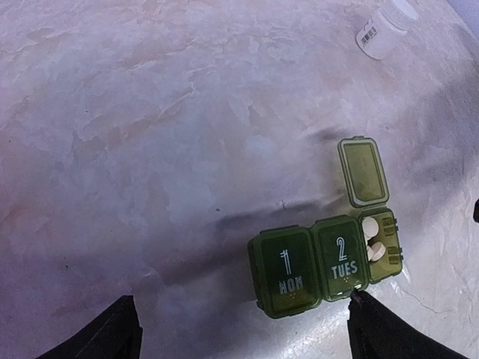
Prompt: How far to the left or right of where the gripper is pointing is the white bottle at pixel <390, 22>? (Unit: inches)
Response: The lateral offset of the white bottle at pixel <390, 22> from the gripper fingertips is 4.7 inches to the right.

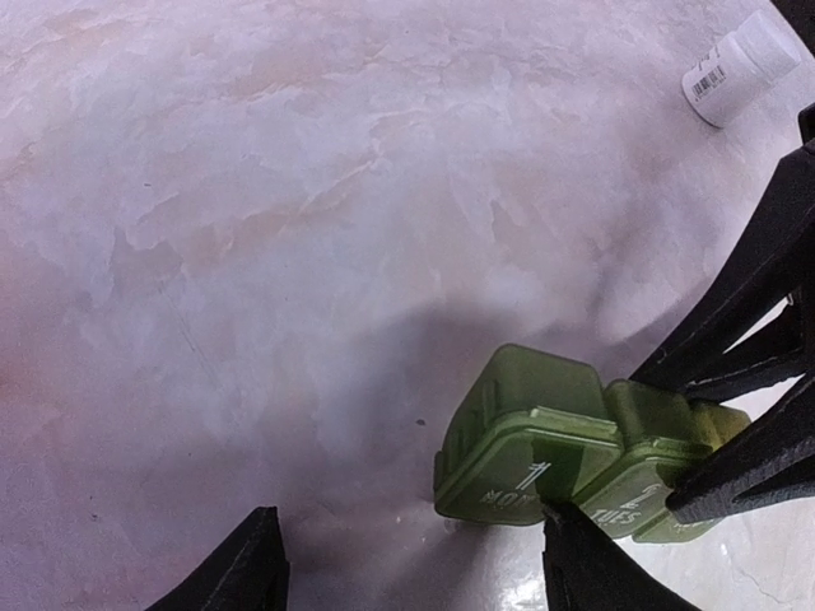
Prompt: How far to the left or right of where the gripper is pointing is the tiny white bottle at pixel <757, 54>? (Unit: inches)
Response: The lateral offset of the tiny white bottle at pixel <757, 54> from the gripper fingertips is 5.7 inches to the right.

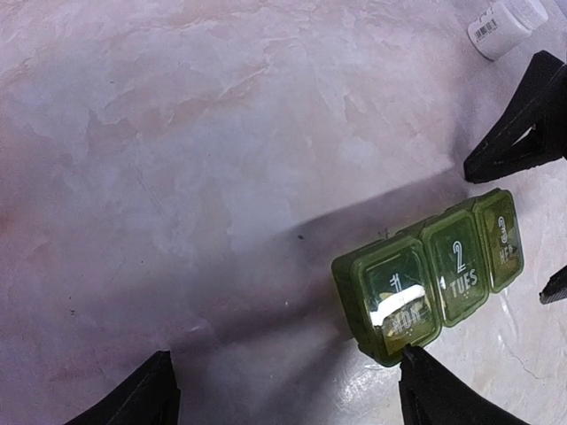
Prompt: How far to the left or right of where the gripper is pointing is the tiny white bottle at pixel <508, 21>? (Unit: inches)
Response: The lateral offset of the tiny white bottle at pixel <508, 21> from the gripper fingertips is 5.7 inches to the right.

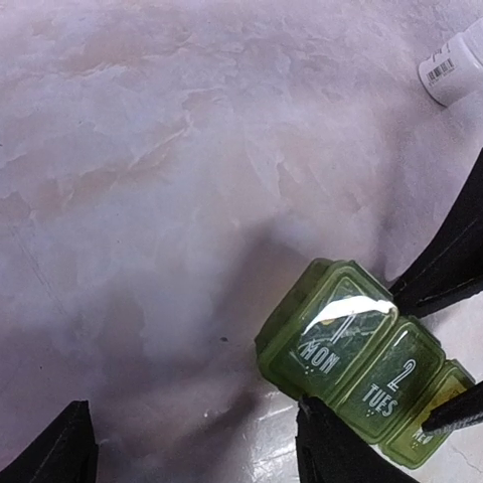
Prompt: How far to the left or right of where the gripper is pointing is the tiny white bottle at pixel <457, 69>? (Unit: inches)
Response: The lateral offset of the tiny white bottle at pixel <457, 69> from the gripper fingertips is 5.9 inches to the right.

